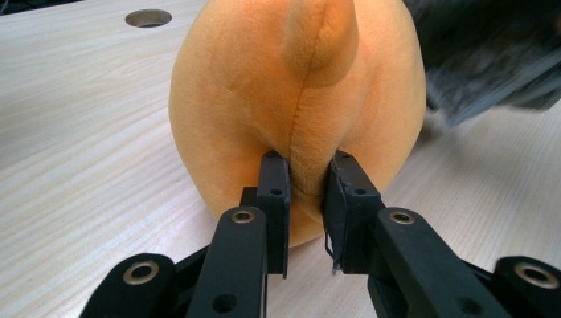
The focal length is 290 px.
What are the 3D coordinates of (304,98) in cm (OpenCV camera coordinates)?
(0.7, -1.7, 7.9)

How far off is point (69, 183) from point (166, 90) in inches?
4.04

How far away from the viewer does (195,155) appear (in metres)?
0.10

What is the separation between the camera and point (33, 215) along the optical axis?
15.6 centimetres

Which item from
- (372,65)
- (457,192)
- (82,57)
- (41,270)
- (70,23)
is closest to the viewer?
(372,65)

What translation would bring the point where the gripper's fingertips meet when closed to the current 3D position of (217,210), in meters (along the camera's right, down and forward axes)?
(-0.035, 0.013, 0.002)

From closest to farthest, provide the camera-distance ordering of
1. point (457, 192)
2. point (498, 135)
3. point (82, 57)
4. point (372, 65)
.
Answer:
point (372, 65) → point (457, 192) → point (498, 135) → point (82, 57)

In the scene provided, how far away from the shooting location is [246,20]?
76 millimetres

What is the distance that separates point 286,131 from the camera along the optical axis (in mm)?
85

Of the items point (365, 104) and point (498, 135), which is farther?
point (498, 135)

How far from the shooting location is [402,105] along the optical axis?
0.329 feet

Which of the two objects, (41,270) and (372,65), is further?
(41,270)

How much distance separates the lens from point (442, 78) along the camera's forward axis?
16.4cm

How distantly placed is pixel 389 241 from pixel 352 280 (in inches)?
3.91

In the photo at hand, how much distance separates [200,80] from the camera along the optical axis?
8.9 centimetres

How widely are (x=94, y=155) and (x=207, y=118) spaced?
13.6 centimetres

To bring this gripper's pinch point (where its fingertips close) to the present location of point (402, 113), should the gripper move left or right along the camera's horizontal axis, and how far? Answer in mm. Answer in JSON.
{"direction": "right", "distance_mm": 34}

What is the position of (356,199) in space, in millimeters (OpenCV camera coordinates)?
(19, 10, 73)

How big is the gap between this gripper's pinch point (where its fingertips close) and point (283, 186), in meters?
0.04

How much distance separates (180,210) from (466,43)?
17.8 centimetres

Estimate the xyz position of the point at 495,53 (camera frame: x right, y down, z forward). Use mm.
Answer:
(104, -51, 138)

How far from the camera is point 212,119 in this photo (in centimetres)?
9.2

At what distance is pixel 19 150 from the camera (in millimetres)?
184

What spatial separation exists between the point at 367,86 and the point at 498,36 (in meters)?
0.09

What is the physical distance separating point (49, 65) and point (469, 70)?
1.041 feet

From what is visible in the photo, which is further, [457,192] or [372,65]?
[457,192]

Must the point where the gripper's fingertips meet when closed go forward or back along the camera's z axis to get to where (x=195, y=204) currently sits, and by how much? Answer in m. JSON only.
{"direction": "forward", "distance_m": 0.056}
